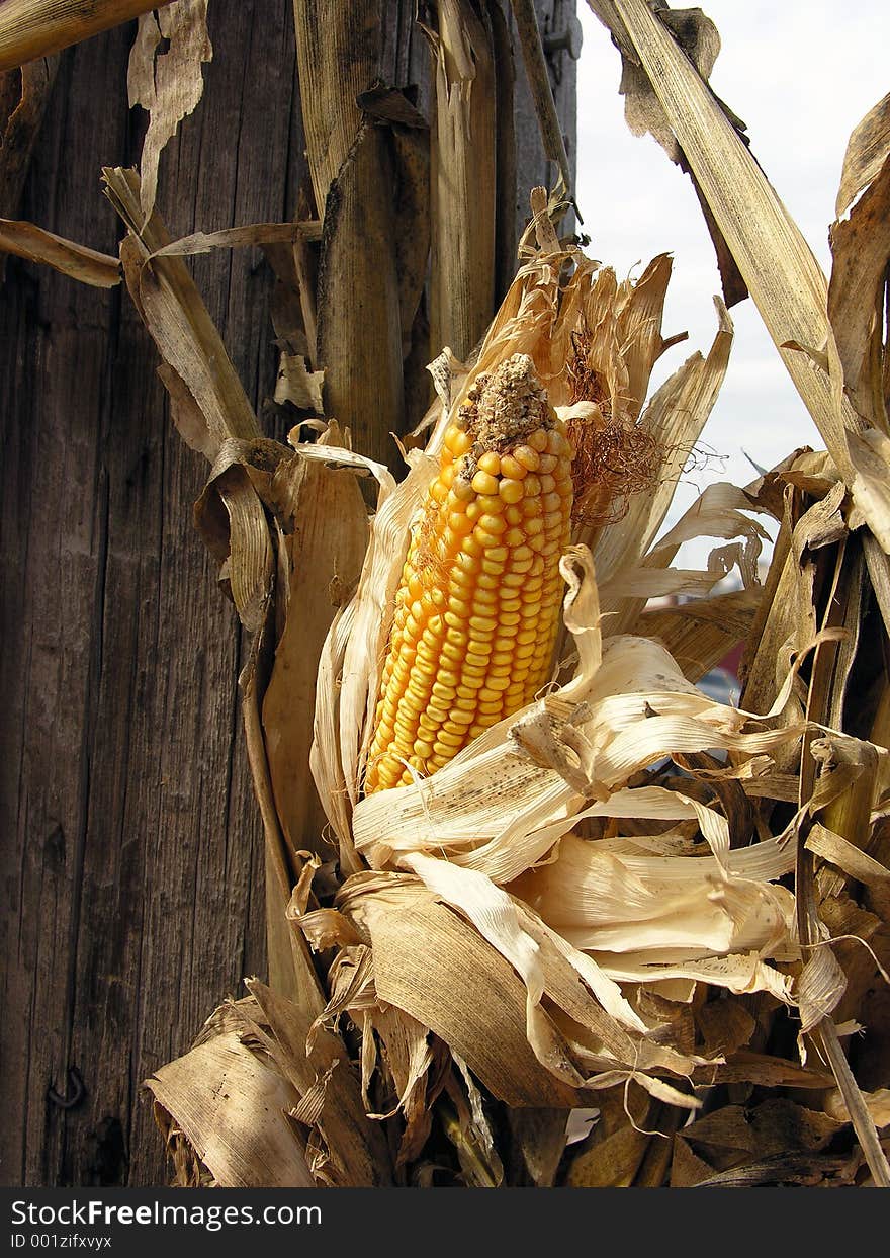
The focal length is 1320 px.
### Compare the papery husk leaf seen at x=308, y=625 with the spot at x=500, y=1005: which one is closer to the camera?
the spot at x=500, y=1005

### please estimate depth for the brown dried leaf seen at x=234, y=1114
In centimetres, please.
around 51.9 cm

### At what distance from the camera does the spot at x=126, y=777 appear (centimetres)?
around 63.8 cm

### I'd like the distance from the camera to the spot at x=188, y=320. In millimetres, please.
around 580 mm

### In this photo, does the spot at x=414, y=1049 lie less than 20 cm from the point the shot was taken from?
no

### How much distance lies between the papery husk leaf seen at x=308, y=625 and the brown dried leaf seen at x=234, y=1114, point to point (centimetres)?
around 19.9 cm

